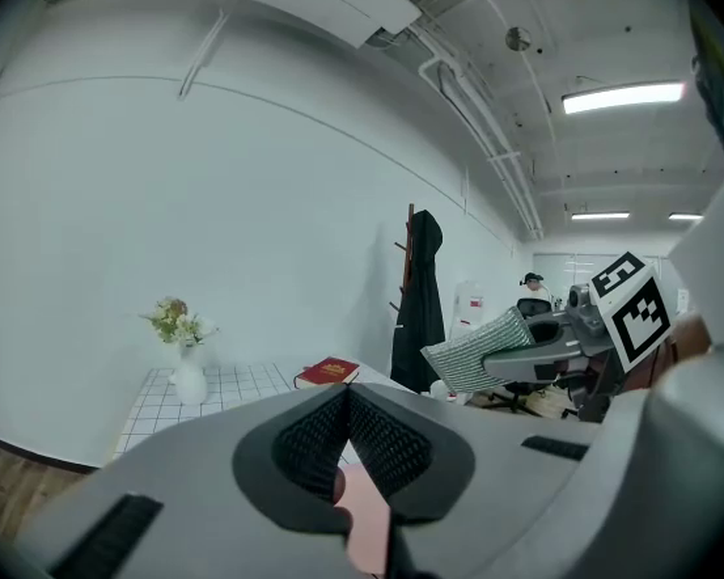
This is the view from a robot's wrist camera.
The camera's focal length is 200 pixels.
Depth of the green ribbed plate at (479,350) from the viewer?
Answer:
roughly 199 mm
Okay, how far behind pixel (204,202) does pixel (303,322) sit?
Answer:
roughly 337 mm
Along the viewing direction, how far away is pixel (434,353)?
Answer:
roughly 232 mm
Of pixel (177,394) and pixel (262,366), which has the smaller depth?
Answer:
pixel (177,394)
Depth estimate for pixel (479,299), please.
Answer:
roughly 1816 mm
